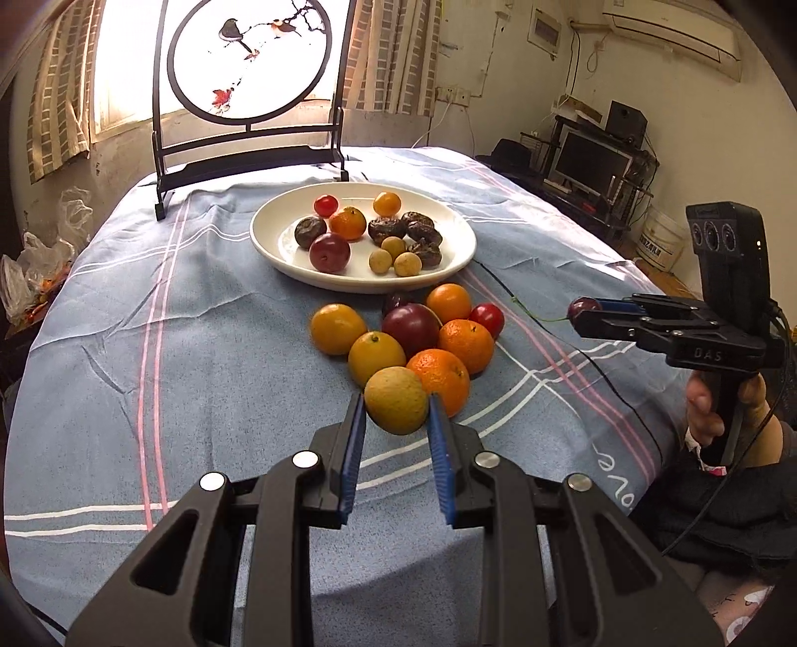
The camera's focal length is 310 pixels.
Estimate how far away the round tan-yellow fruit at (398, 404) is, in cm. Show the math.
True size ≈ 2.7 cm
Opposite edges: (381, 370), (413, 432)
Size in pixels = √((413 − 381)² + (432 − 370)²) = 70 px
Distance = focal length × true size ÷ size in pixels = 310 × 2.7 ÷ 70 = 12.0 cm
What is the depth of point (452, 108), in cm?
119.3
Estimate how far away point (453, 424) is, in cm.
9.9
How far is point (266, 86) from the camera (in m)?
0.38
